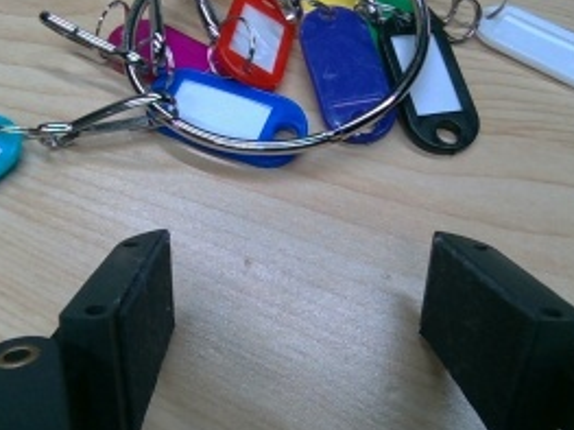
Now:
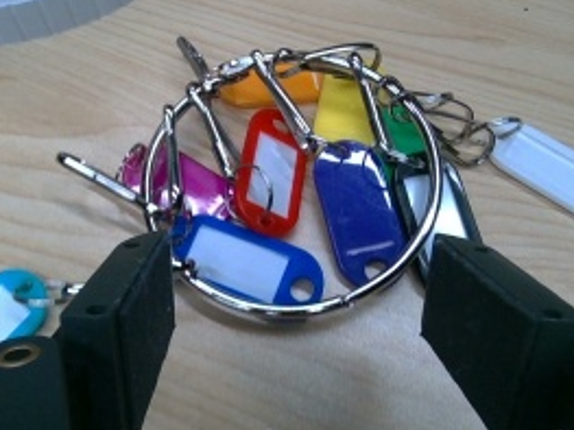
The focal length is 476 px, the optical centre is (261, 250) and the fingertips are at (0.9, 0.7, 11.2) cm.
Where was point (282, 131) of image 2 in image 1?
[270, 7]
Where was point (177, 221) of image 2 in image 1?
[159, 73]
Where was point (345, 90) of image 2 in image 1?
out of view
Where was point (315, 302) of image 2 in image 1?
[297, 140]
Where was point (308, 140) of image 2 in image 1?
[295, 6]
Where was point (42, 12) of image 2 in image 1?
out of view
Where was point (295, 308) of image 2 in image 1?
[277, 144]
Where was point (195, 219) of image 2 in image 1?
[178, 73]
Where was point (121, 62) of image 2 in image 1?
out of view
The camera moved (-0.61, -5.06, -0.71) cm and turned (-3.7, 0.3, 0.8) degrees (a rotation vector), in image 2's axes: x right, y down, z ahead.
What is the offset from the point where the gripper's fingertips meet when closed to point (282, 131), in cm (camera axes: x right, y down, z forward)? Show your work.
Same point in image 1: (270, 7)
Lens distortion: small
Corrected for the turn = (270, 7) rotated by (3.7, -0.3, -0.8) degrees = (264, -33)
Shift in y = -33 − 131 = -164 px
Pixels from centre = -33 − 250 = -283 px
Depth = (focal length × move down − pixels from centre × move ahead) / shift = (476 × (-5.06) − (-283) × (-0.71)) / (-164) = (-2408.56 − 200.93) / (-164) = -2609.49 / (-164) = 15.9 cm
Right of the camera = (x − centre x) × depth / focal length = (282 − 261) × 15.9 / 476 = 0.7 cm
Down from the camera = (y − centre y) × depth / focal length = (131 − 250) × 15.9 / 476 = -4.0 cm
Offset = (right, down, depth) − fingertips = (0.7, -4.0, 15.9) − (0.9, 0.7, 11.2) = (-0.2, -4.7, 4.7) cm
Between the fingers? no
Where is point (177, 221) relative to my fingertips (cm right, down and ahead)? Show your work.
Same point in image 1: (159, 73)
Lens distortion: small
Corrected for the turn = (159, 73) rotated by (3.7, -0.3, -0.8) degrees = (151, 38)
Shift in y = 38 − 221 = -183 px
Pixels from centre = 38 − 250 = -212 px
Depth = (focal length × move down − pixels from centre × move ahead) / shift = (476 × (-5.06) − (-212) × (-0.71)) / (-183) = (-2408.56 − 150.52) / (-183) = -2559.08 / (-183) = 14.0 cm
Right of the camera = (x − centre x) × depth / focal length = (177 − 261) × 14.0 / 476 = -2.5 cm
Down from the camera = (y − centre y) × depth / focal length = (221 − 250) × 14.0 / 476 = -0.9 cm
Offset = (right, down, depth) − fingertips = (-2.5, -0.9, 14.0) − (0.9, 0.7, 11.2) = (-3.4, -1.6, 2.8) cm
Between the fingers? no
